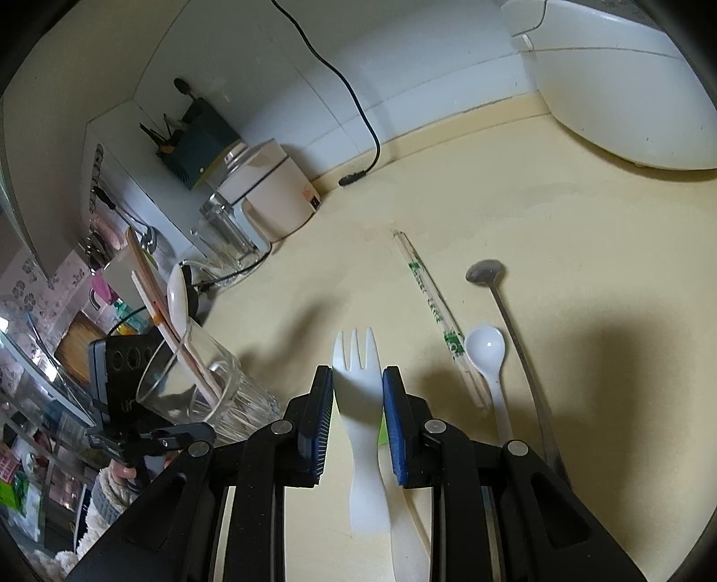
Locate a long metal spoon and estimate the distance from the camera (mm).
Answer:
(506, 313), 160 mm

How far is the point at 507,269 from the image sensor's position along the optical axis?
184 mm

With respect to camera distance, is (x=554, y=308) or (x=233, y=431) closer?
(x=554, y=308)

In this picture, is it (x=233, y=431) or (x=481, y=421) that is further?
(x=233, y=431)

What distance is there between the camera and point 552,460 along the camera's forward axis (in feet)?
0.290

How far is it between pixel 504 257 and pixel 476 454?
17.0cm

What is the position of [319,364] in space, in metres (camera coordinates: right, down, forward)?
(-0.031, 0.052, 0.239)

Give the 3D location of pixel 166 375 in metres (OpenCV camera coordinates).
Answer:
(-0.136, 0.050, 0.161)

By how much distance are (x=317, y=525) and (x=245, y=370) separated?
0.693 feet

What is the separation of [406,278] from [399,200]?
173mm

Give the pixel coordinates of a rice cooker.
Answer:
(628, 90)

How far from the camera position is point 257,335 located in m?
0.342

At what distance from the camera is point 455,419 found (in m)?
0.138

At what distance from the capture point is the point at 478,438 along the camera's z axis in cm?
12.3

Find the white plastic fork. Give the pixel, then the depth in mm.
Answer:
[358, 394], 118 mm

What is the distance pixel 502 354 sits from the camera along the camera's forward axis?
0.140 m

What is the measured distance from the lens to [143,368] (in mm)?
192

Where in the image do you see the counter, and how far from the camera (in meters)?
(559,233), 0.169 meters

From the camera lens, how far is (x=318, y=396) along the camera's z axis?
9.7 centimetres

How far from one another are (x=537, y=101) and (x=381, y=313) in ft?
1.577

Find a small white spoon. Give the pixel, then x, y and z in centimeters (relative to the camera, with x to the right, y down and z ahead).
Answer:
[485, 353], at (7.6, 2.8, 14.5)

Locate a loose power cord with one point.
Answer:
(353, 98)
